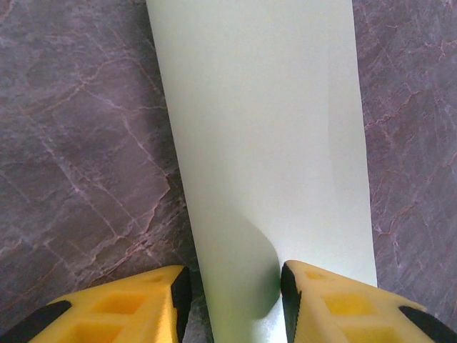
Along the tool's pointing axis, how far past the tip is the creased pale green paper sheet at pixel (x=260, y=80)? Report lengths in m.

About 0.039 m.

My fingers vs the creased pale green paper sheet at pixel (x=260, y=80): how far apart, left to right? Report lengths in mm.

Right 11 mm.

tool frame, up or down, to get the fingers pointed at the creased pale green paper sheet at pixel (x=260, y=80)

Up.

